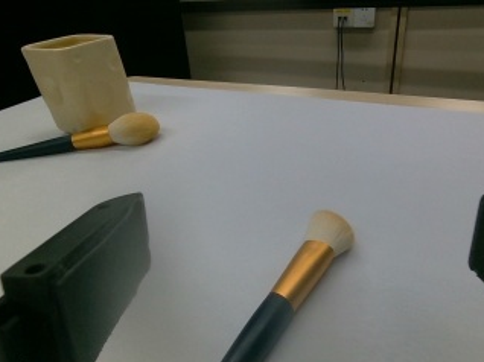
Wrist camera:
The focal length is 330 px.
> Which way should the cup slide to get farther from the centre of the photo, right or left?
Left
> Someone sees this photo reflected in a mirror. Which half, left or right, should they look at to find the cup?
Right
